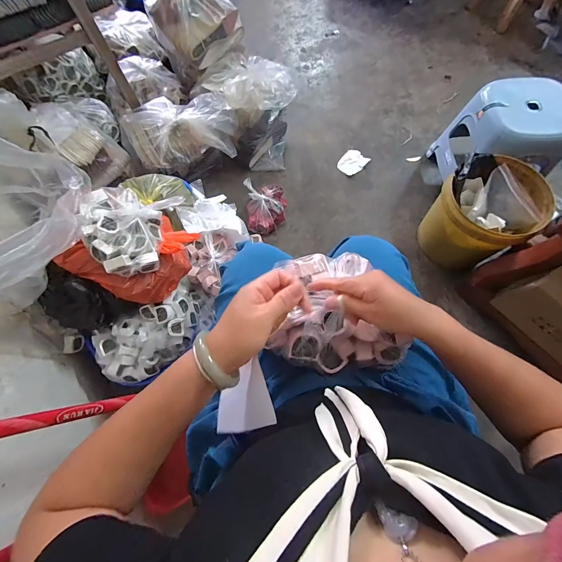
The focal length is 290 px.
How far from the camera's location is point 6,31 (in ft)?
2.649

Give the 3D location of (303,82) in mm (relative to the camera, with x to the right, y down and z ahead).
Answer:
(113, -1016, 1423)

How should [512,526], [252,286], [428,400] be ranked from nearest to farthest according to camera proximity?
[512,526] → [252,286] → [428,400]

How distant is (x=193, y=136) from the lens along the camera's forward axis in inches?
42.27

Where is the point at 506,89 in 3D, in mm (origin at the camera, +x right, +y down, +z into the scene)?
(712, -609, 893)

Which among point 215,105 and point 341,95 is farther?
point 341,95

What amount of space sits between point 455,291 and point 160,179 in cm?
107.1

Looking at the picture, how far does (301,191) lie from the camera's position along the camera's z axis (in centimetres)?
118.6

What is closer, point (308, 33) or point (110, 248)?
point (110, 248)

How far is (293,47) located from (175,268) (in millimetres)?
1520

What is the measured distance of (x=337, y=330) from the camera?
0.421 meters

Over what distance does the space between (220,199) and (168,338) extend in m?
0.486

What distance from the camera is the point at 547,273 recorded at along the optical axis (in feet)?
2.428

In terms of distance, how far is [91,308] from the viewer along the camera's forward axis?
69.1cm

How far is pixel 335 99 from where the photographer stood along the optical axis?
1400 millimetres

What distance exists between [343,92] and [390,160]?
1.534 ft

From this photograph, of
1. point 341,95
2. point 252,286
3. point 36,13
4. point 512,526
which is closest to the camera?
point 512,526

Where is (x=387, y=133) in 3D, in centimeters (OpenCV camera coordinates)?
(48.4, -67.6, 129.1)

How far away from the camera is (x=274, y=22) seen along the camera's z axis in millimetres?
1594

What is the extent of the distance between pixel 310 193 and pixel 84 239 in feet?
2.714

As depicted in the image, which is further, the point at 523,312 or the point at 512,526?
the point at 523,312

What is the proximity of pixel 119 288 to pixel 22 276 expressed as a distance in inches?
8.63

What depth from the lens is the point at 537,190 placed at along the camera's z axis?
855mm
